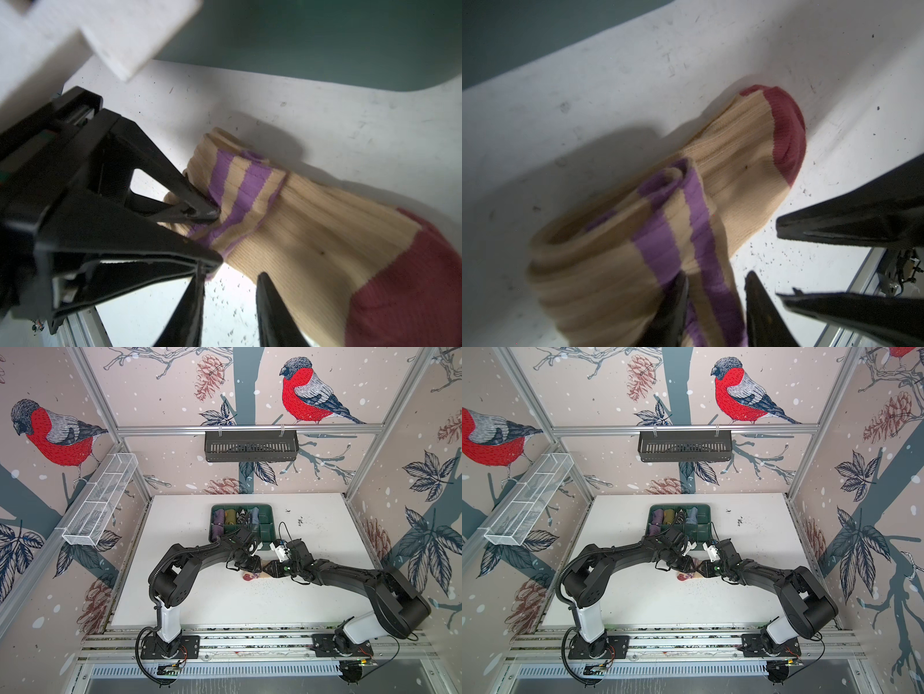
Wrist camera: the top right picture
(1) Fingertips to the tan ribbed sock near column 739, row 156, what's the distance? (in millimetres) Don't use digits.
Solution: Sixty-four millimetres
